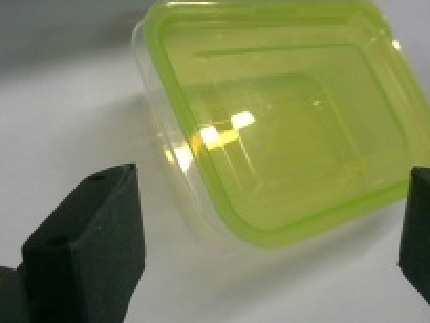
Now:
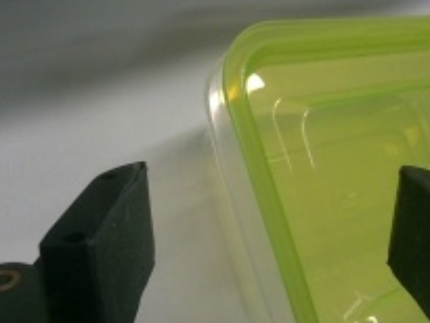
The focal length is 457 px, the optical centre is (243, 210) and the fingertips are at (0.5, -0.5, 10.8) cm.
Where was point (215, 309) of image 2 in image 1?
[160, 221]
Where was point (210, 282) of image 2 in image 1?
[155, 201]
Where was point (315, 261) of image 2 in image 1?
[236, 184]
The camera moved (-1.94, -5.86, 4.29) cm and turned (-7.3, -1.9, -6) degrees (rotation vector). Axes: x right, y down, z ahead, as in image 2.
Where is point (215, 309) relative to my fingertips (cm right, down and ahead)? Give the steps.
Match in image 1: (160, 221)
Lens distortion: small
Without the rotation = (160, 221) rotated by (7.3, 1.9, 6) degrees = (177, 155)
Disparity in y = 155 - 309 = -154 px
Pixels from centre = 155 - 210 = -55 px
Depth = (focal length * move down - pixels from centre * move ahead) / disparity = (457 * (-5.86) - (-55) * 4.29) / (-154) = (-2678.02 - (-235.95)) / (-154) = -2442.07 / (-154) = 15.9 cm
Right of the camera = (x - centre x) * depth / focal length = (215 - 243) * 15.9 / 457 = -1.0 cm
Down from the camera = (y - centre y) * depth / focal length = (309 - 210) * 15.9 / 457 = 3.4 cm
Offset = (right, down, depth) - fingertips = (-1.0, 3.4, 15.9) - (0.5, -0.5, 10.8) = (-1.5, 3.9, 5.1) cm
Would closing now pinch that exact spot? no
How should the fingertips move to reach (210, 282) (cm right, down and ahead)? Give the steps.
Match in image 1: (155, 201)
Lens distortion: small
Without the rotation = (155, 201) rotated by (7.3, 1.9, 6) degrees = (174, 134)
Disparity in y = 134 - 282 = -148 px
Pixels from centre = 134 - 210 = -76 px
Depth = (focal length * move down - pixels from centre * move ahead) / disparity = (457 * (-5.86) - (-76) * 4.29) / (-148) = (-2678.02 - (-326.04)) / (-148) = -2351.98 / (-148) = 15.9 cm
Right of the camera = (x - centre x) * depth / focal length = (210 - 243) * 15.9 / 457 = -1.1 cm
Down from the camera = (y - centre y) * depth / focal length = (282 - 210) * 15.9 / 457 = 2.5 cm
Offset = (right, down, depth) - fingertips = (-1.1, 2.5, 15.9) - (0.5, -0.5, 10.8) = (-1.6, 3.0, 5.1) cm
Would closing now pinch that exact spot? no
